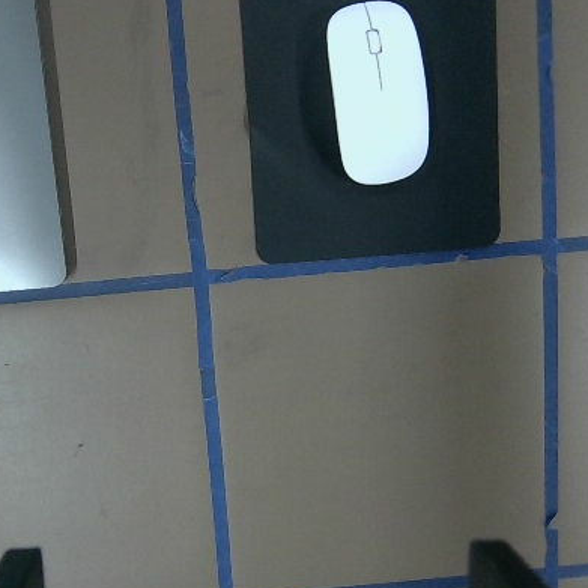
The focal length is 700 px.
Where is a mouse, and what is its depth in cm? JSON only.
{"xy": [378, 93], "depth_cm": 43.6}
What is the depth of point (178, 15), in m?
0.45
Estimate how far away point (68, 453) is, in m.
0.49
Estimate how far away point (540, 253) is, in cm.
47.7
